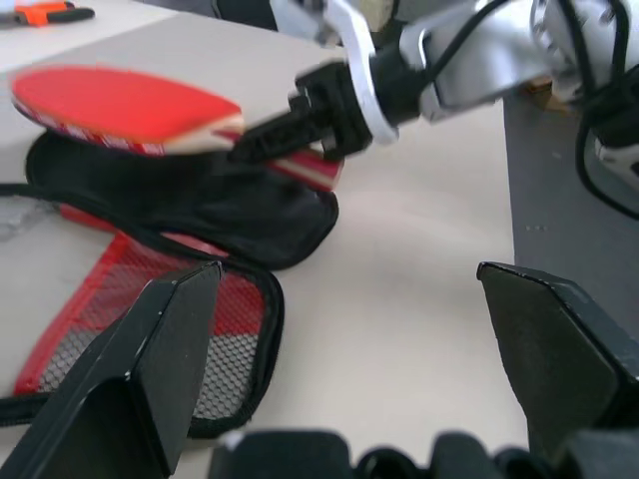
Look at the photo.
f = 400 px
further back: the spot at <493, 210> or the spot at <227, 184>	the spot at <493, 210>
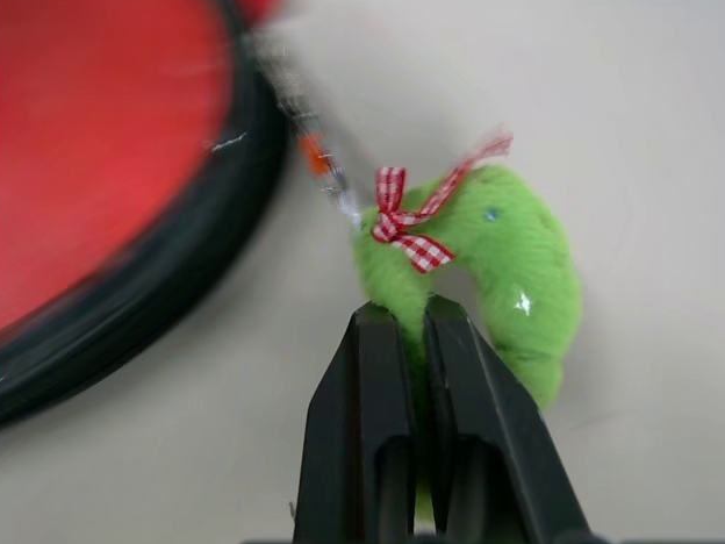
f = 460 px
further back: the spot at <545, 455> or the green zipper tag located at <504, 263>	the green zipper tag located at <504, 263>
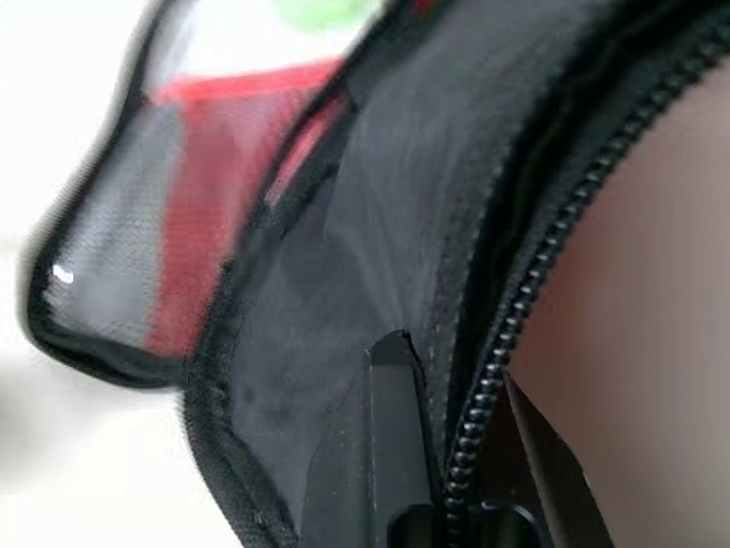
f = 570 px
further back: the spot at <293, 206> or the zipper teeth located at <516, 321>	the spot at <293, 206>
